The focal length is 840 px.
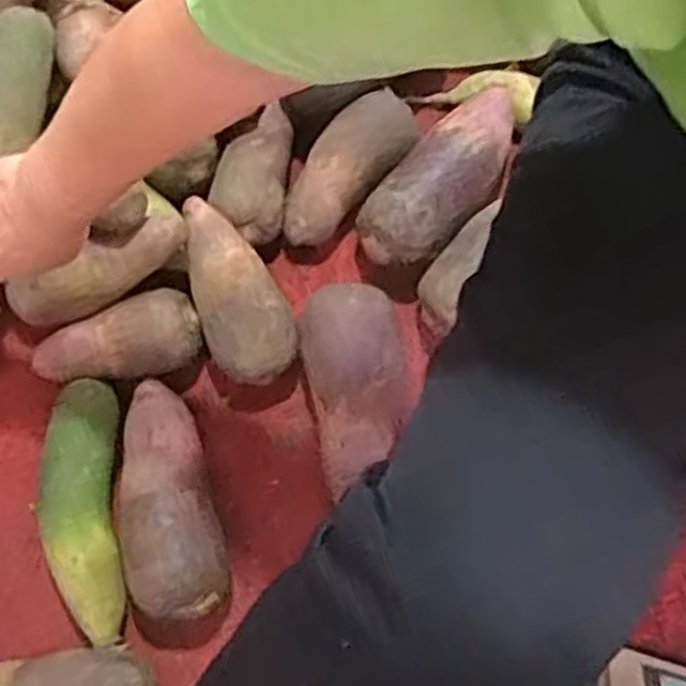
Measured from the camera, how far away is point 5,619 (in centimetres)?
67.5

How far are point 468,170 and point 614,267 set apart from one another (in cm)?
27.8

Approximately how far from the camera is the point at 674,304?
1.475 ft

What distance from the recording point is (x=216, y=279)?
0.666 meters

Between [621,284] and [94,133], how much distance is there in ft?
0.929

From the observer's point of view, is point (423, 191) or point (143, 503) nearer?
point (143, 503)

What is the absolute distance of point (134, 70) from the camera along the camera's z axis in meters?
0.372

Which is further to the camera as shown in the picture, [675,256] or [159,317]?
[159,317]

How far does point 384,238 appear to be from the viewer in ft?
2.305

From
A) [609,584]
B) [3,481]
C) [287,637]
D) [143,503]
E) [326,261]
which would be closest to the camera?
[609,584]

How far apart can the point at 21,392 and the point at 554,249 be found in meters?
0.481

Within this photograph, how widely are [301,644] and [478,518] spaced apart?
0.135 metres

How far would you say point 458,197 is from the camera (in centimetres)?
71.0

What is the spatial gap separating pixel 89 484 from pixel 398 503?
38.3cm

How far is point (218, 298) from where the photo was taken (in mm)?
668

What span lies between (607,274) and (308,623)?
23.5cm

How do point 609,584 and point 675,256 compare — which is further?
point 675,256

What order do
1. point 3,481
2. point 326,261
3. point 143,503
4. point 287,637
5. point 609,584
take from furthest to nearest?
point 326,261, point 3,481, point 143,503, point 287,637, point 609,584

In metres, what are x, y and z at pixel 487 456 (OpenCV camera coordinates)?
(0.057, 0.044, 0.344)

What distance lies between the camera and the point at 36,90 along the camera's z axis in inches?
24.74

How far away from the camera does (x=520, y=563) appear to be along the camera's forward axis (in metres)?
0.333

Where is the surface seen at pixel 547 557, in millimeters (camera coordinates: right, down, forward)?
(77, 80, 333)

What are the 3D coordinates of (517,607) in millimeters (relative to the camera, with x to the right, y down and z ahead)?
(65, 98, 328)
